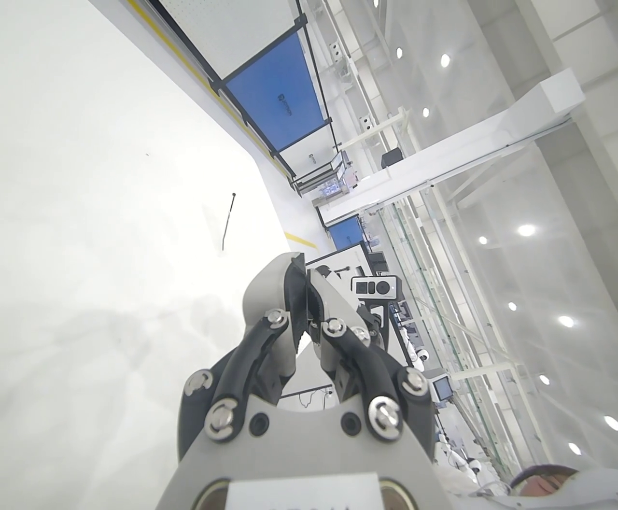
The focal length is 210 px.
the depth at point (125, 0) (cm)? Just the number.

109.7

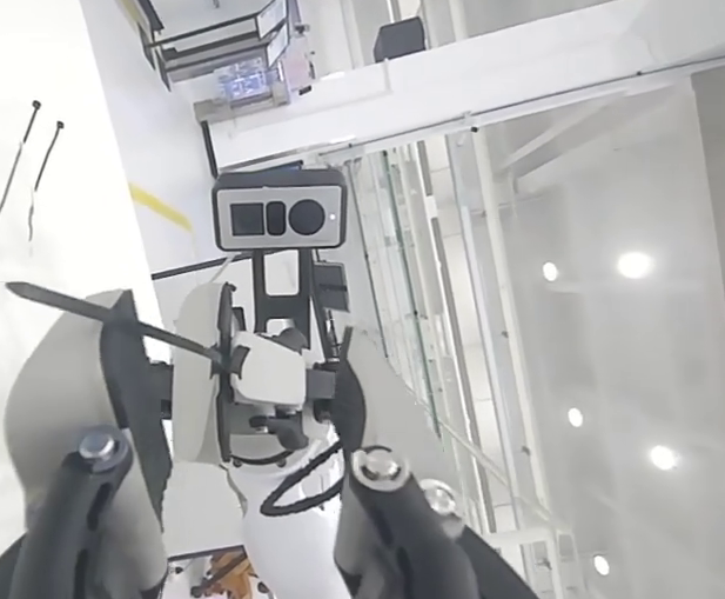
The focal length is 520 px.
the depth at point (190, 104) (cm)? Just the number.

338.9

